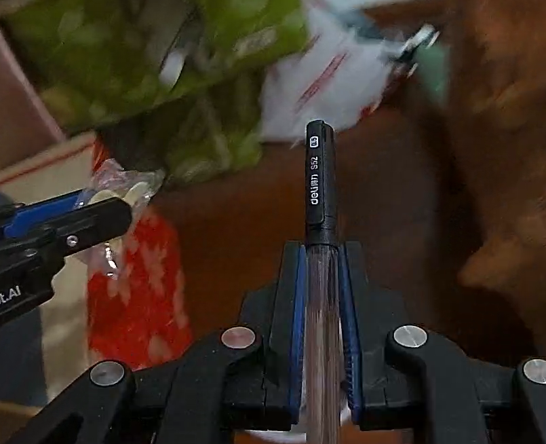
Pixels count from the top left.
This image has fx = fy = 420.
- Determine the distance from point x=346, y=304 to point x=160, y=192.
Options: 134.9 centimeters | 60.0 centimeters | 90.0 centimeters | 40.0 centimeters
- 90.0 centimeters
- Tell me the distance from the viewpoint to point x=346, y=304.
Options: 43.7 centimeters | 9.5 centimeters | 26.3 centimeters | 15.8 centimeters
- 9.5 centimeters
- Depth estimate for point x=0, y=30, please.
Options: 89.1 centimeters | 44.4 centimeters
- 44.4 centimeters
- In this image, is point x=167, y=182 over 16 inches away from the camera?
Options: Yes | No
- Yes
